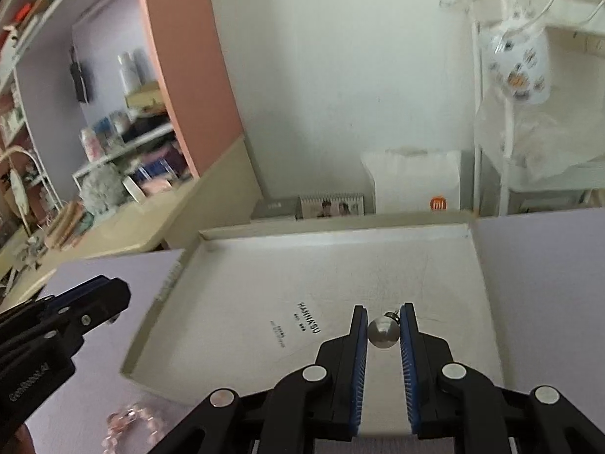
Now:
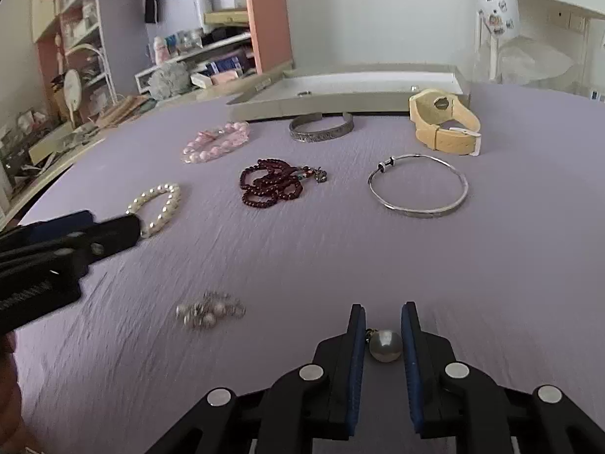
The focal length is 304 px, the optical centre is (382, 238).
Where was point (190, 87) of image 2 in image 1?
[126, 196]
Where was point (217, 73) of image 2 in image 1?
[149, 179]
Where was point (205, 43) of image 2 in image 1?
[129, 139]
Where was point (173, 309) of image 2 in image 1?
out of view
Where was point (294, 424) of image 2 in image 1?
on the gripper
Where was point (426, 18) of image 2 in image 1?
[406, 61]
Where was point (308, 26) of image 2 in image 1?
[255, 90]
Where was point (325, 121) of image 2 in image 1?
hidden
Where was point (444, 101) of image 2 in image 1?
out of view
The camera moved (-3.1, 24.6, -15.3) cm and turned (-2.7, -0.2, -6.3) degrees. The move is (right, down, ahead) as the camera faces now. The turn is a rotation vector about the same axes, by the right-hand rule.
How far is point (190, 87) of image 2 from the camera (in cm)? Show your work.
Same point in image 1: (126, 196)
Lens distortion: too large to triangulate
Depth ≈ 66.6 cm
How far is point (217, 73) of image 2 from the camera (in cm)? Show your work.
Same point in image 1: (149, 179)
Lens distortion: too large to triangulate
Depth ≈ 64.2 cm
